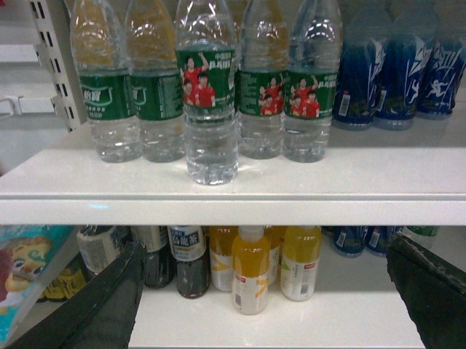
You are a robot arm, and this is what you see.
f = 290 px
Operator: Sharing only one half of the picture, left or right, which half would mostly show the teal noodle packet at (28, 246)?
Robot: left
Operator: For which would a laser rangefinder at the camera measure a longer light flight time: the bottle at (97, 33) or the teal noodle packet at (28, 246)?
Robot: the teal noodle packet
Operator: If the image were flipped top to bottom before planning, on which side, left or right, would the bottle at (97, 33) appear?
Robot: left
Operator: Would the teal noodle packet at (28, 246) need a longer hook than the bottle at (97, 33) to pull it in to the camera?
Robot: yes
